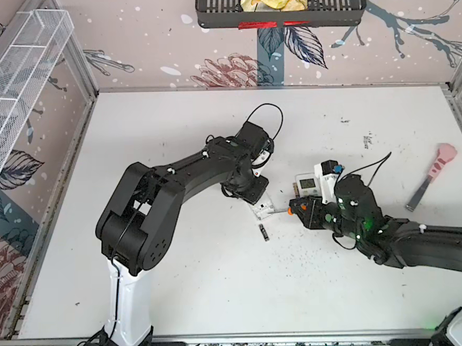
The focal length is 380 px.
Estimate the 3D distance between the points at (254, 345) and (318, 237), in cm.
27.3
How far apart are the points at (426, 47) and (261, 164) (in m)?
0.681
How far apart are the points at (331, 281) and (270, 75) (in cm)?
66.0
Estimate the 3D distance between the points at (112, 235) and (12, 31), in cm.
60.4
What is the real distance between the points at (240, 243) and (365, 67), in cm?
68.4
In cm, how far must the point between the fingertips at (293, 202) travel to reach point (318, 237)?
11.2
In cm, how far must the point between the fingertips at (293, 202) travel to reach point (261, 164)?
12.4
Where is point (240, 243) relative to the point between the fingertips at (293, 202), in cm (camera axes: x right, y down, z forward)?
-12.3, 10.0, 1.8
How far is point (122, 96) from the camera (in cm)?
125.9
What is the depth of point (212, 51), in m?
1.183
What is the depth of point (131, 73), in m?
1.237
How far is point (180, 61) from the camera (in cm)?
120.6
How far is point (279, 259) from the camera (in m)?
0.885
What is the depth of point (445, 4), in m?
1.065
